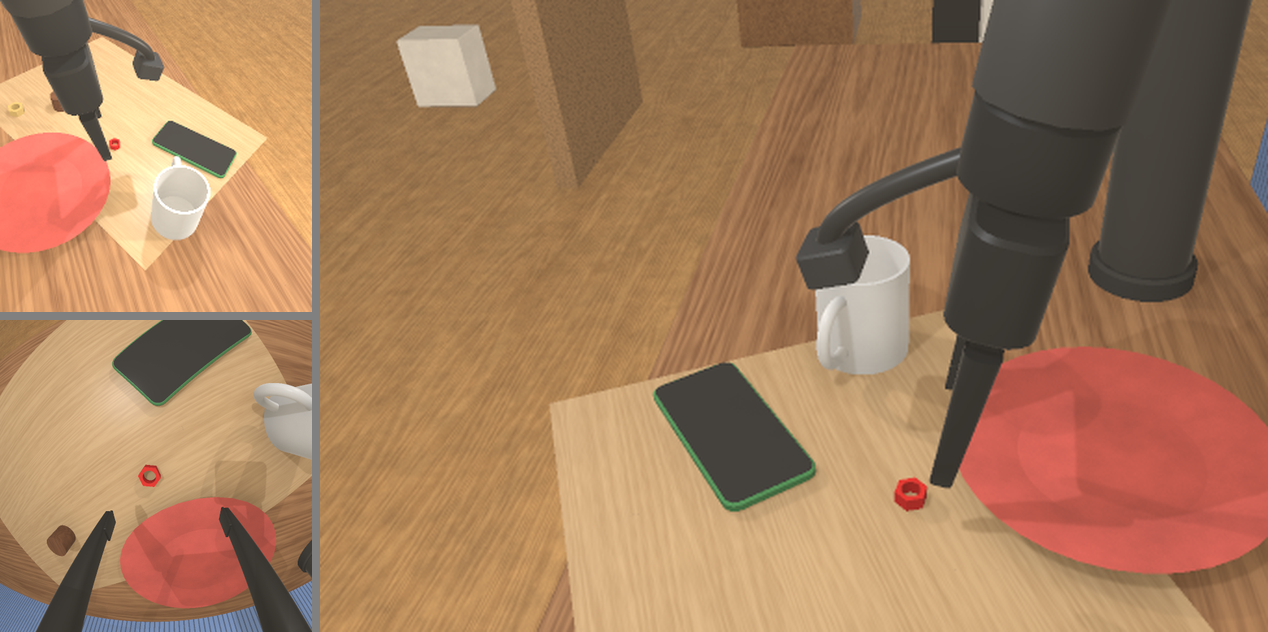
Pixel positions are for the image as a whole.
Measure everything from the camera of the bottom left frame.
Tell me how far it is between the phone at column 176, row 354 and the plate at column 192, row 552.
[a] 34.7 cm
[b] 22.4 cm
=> [b]
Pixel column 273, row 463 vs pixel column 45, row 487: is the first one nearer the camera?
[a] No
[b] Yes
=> [b]
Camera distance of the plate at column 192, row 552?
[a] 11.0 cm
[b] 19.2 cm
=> [b]
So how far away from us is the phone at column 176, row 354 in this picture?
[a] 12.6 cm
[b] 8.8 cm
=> [a]
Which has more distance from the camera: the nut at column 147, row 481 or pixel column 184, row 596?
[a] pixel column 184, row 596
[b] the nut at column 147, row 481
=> [a]
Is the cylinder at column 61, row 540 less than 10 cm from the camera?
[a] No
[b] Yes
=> [a]
